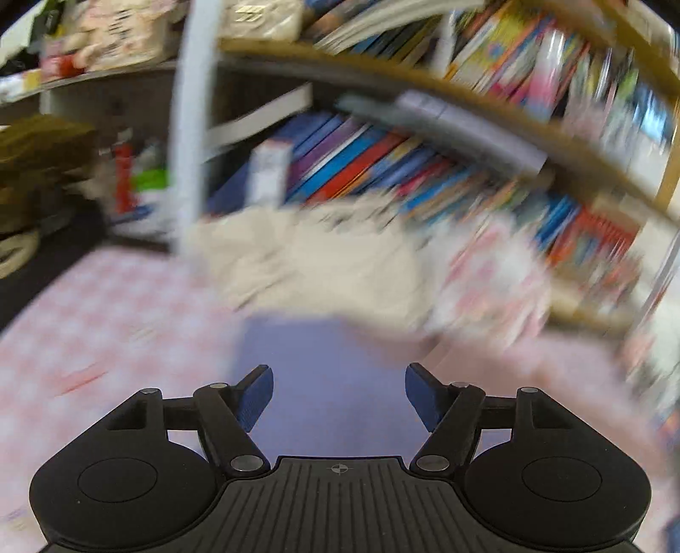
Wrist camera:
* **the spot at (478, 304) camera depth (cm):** 40.1
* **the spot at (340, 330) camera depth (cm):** 37.7
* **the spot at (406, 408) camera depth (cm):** 30.2
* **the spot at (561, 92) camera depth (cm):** 33.9
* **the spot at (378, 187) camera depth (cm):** 46.7
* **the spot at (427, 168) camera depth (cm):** 45.0
